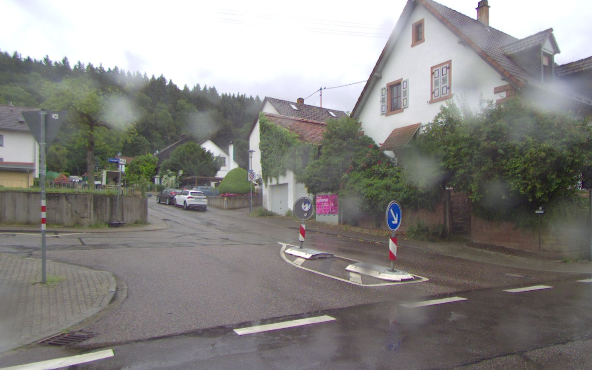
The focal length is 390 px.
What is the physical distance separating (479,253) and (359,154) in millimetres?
8878

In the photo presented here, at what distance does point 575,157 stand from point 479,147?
258cm

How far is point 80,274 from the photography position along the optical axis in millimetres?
6913

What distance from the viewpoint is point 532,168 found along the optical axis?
1197cm

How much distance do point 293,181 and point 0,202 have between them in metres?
15.8

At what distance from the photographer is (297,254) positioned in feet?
36.6

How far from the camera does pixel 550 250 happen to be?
43.1ft

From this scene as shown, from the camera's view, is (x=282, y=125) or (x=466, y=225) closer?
(x=466, y=225)

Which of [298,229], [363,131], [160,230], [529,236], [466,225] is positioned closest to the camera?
[298,229]

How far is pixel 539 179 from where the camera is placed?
12.5m

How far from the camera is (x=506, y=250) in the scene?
1331cm

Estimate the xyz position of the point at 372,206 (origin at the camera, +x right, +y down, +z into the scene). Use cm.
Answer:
(360, 99, 1868)

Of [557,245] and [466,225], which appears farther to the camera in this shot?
[466,225]

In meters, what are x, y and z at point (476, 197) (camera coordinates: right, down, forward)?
(6.85, 0.49, 15.12)

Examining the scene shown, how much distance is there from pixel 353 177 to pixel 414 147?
4483 millimetres

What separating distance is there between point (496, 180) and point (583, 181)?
120 inches

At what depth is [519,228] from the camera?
45.4 ft

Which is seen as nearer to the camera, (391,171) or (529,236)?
(529,236)

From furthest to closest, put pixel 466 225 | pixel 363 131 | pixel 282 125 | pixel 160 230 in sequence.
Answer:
pixel 282 125
pixel 363 131
pixel 466 225
pixel 160 230

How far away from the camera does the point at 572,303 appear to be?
13.1 m

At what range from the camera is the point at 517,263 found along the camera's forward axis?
11813 mm

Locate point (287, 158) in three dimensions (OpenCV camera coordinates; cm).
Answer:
(-61, -162, 2567)

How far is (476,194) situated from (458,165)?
1.10 metres
